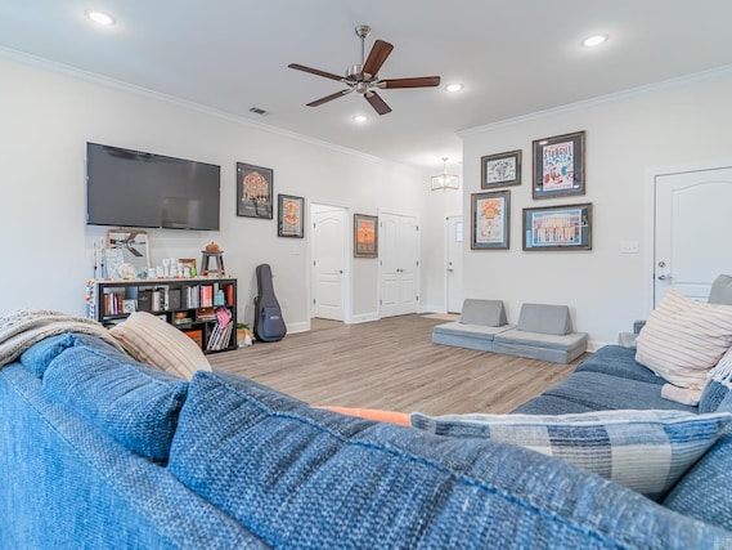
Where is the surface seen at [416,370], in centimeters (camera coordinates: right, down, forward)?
(49, 93, 383)

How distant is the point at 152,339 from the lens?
1.32 metres

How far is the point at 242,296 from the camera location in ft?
17.0

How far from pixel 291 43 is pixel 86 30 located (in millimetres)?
1628

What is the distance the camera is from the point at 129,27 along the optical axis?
3.09 m

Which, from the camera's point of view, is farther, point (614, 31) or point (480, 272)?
point (480, 272)

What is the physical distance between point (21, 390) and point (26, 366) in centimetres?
16

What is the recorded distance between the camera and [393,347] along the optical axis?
16.0 feet

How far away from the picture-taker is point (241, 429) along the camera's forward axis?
0.56m

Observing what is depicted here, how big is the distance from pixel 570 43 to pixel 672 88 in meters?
1.61

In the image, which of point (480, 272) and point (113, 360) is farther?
point (480, 272)

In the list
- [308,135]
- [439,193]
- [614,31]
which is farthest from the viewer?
[439,193]

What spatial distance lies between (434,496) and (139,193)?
456 centimetres

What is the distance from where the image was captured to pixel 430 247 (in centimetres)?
815

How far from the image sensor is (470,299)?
5.47 meters

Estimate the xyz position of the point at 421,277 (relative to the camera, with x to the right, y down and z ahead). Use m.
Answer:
(1.15, 0.05, 8.19)

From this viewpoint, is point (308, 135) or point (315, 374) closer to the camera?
point (315, 374)

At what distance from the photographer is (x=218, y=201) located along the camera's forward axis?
186 inches

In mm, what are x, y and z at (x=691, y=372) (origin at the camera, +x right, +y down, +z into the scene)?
(1521, 457, 1847)

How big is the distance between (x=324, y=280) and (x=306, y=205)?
1.71 meters

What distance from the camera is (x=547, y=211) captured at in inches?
193

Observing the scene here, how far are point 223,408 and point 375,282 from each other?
655 cm

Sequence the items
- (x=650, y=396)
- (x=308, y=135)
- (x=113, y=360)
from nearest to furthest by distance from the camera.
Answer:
(x=113, y=360), (x=650, y=396), (x=308, y=135)
